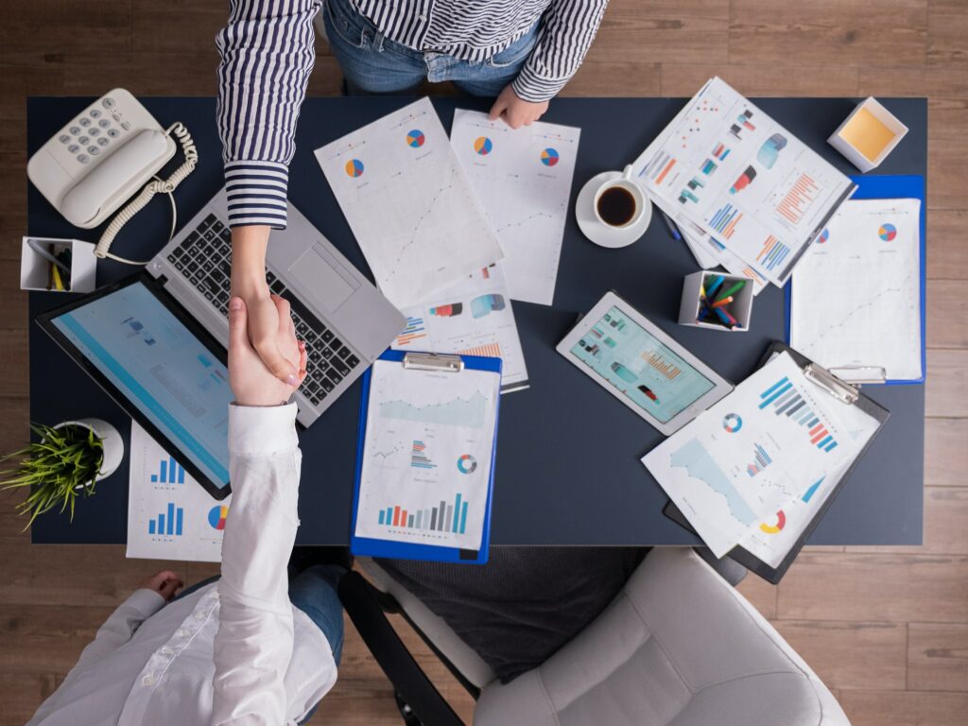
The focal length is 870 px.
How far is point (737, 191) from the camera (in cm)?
136.9
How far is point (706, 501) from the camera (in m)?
1.347
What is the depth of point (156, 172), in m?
1.334
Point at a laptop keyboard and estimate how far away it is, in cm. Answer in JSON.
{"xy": [217, 285], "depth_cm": 130.0}
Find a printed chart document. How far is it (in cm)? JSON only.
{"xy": [742, 179], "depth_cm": 136.9}
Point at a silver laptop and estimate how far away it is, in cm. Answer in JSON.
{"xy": [297, 280], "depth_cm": 130.7}
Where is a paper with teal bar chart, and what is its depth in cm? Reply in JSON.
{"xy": [754, 454], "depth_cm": 135.0}
